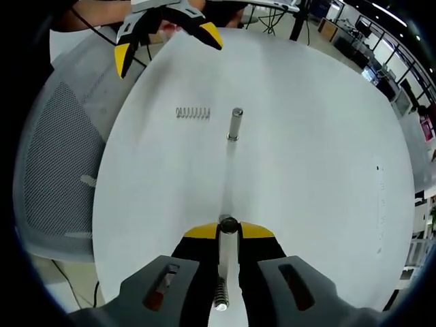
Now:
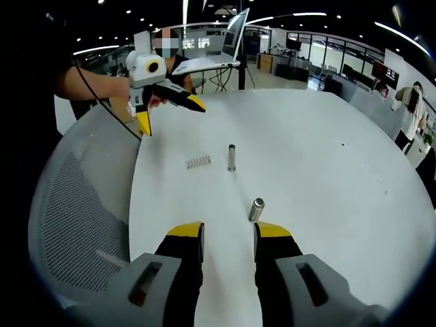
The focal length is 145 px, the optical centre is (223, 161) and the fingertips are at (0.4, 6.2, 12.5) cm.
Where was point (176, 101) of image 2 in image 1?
[188, 29]
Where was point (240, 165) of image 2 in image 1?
[244, 135]
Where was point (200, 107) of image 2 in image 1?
[216, 41]
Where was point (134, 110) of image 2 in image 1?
[118, 40]
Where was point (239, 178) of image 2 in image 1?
[237, 155]
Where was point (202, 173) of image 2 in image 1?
[195, 129]
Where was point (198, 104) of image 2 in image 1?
[213, 37]
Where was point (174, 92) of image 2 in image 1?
[186, 18]
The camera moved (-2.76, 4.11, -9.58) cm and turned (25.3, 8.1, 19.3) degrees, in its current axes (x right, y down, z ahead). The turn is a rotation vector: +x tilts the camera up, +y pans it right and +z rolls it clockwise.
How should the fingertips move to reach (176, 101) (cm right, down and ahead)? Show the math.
In image 1: (188, 29)
Lens distortion: too large to triangulate
Depth ≈ 27.4 cm
Right of the camera ≈ -9.9 cm
Down from the camera ≈ -12.6 cm
Offset = (right, down, depth) - fingertips = (-9.9, -12.6, 27.4) - (0.4, 6.2, 12.5) = (-10.3, -18.8, 14.9) cm
Would the fingertips close on that exact spot? no
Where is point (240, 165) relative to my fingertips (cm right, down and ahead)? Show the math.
In image 1: (244, 135)
Lens distortion: small
With the camera's turn undone = (244, 135) rotated by (-25.3, -8.1, -19.3) degrees = (225, 197)
Parallax in y = 197 - 165 = 32 px
Pixels from centre = 197 - 161 = 36 px
Depth = (focal length · move down - pixels from centre · move ahead) / parallax = (145 · 4.11 - 36 · (-9.58)) / 32 = (595.95 - (-344.88)) / 32 = 940.83 / 32 = 29.4 cm
Right of the camera = (x - centre x) · depth / focal length = (240 - 223) · 29.4 / 145 = 3.4 cm
Down from the camera = (y - centre y) · depth / focal length = (165 - 161) · 29.4 / 145 = 0.8 cm
Offset = (right, down, depth) - fingertips = (3.4, 0.8, 29.4) - (0.4, 6.2, 12.5) = (3.0, -5.4, 16.9) cm
Would the fingertips close on that exact spot? no
